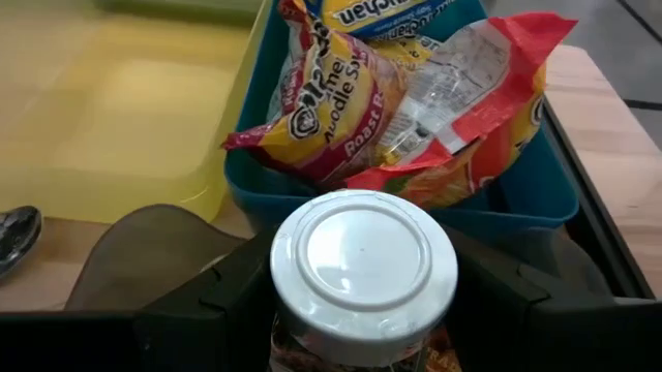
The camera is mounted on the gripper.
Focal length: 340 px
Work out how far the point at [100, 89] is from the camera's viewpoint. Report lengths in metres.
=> 0.284 metres
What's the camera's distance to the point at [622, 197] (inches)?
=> 10.6 inches
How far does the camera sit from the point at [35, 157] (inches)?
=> 9.3 inches
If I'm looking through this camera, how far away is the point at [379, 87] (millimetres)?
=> 206 millimetres
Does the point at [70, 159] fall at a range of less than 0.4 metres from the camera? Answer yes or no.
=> yes
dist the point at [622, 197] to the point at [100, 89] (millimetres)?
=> 441 millimetres
